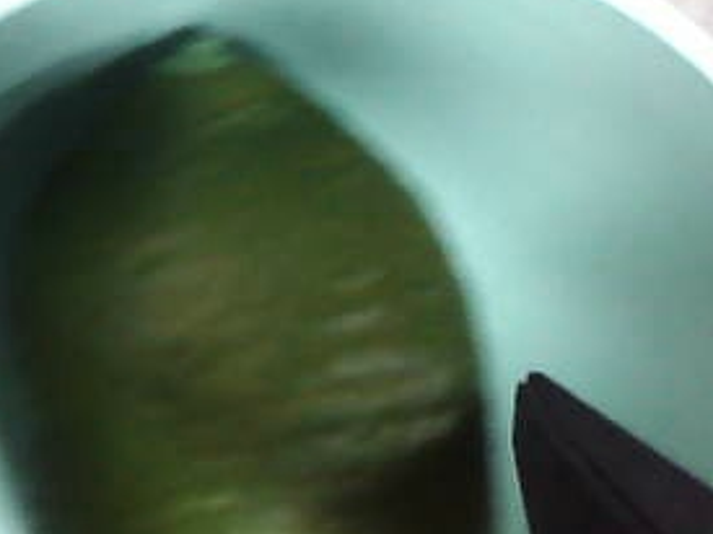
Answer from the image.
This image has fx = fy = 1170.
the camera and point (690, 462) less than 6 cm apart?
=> No
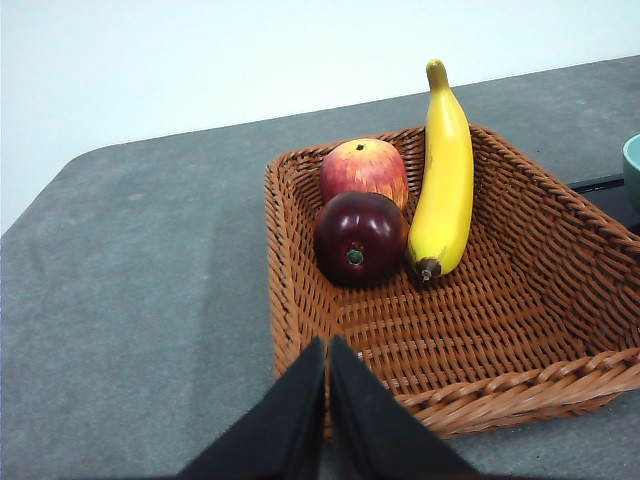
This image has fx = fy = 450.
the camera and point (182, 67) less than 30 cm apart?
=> No
